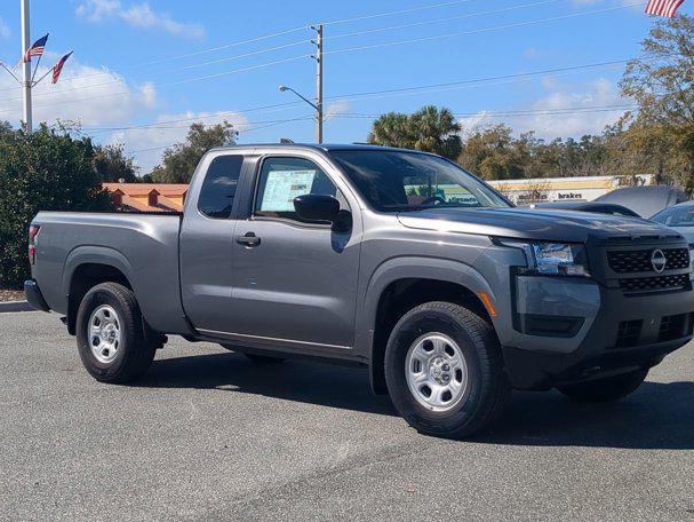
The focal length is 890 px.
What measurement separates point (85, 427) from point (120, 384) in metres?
1.51

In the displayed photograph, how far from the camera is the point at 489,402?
5507 millimetres

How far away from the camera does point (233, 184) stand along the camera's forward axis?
23.3 feet

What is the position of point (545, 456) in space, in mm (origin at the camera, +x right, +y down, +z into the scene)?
(1202, 1178, 5402)

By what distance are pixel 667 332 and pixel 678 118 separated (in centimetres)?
3548

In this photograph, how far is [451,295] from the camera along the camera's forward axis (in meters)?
5.95

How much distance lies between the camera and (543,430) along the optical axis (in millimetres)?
6031

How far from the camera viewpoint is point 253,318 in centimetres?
670

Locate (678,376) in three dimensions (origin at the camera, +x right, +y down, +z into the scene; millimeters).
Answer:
(2949, 1022, 7945)

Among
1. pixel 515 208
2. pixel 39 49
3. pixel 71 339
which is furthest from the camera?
pixel 39 49

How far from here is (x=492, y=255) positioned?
5.42m

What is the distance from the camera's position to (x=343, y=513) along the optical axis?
4440 mm

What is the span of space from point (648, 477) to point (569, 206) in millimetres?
7490

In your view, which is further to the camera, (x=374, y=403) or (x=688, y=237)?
(x=688, y=237)

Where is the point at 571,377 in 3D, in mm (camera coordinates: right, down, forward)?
(1367, 708, 5450)

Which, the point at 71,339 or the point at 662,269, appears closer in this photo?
the point at 662,269

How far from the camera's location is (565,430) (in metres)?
6.04

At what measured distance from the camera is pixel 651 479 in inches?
195

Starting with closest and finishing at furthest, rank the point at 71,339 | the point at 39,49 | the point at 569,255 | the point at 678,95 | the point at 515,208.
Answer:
1. the point at 569,255
2. the point at 515,208
3. the point at 71,339
4. the point at 39,49
5. the point at 678,95

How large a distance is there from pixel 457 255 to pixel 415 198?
109 cm

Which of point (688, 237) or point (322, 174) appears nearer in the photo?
point (322, 174)

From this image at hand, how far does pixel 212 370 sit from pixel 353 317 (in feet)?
9.44

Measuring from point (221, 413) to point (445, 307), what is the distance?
78.6 inches
